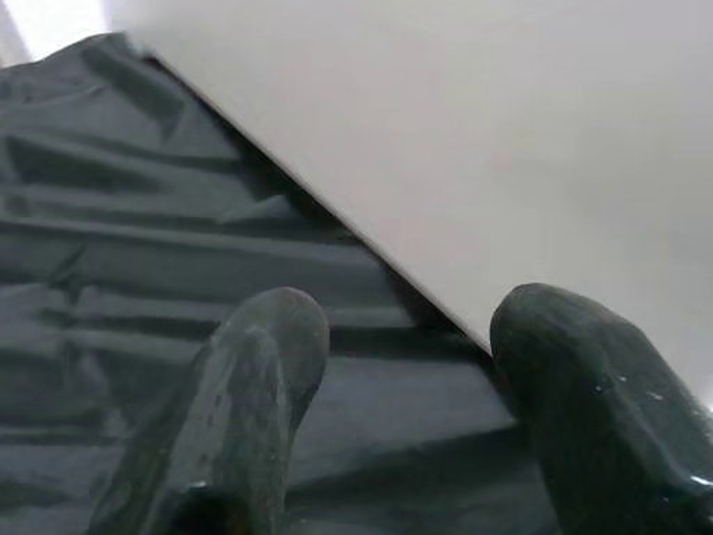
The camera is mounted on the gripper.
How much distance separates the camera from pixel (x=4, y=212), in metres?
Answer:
Approx. 0.310 metres.
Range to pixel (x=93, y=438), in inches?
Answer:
Approx. 8.1 inches.
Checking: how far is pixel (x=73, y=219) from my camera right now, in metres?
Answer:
Approx. 0.302 metres.
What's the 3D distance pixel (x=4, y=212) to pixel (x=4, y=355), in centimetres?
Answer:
Approx. 11.0 centimetres.
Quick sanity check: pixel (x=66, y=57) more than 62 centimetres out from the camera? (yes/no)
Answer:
No.
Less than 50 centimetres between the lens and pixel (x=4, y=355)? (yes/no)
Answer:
Yes.
